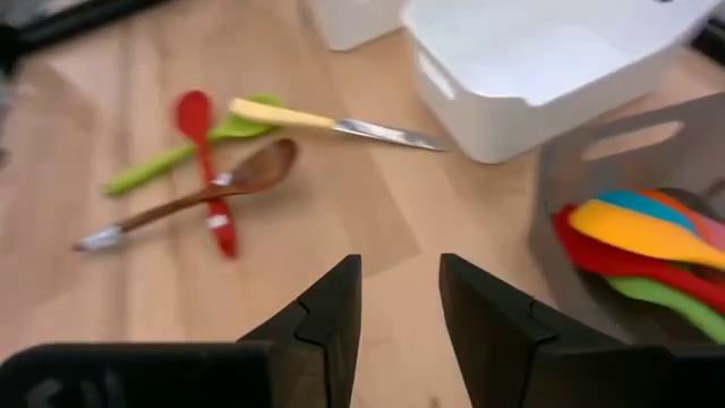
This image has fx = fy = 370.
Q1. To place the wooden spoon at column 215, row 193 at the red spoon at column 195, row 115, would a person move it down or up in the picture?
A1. Up

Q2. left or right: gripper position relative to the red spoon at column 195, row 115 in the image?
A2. Right

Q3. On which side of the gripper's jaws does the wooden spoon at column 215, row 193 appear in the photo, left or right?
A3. Left

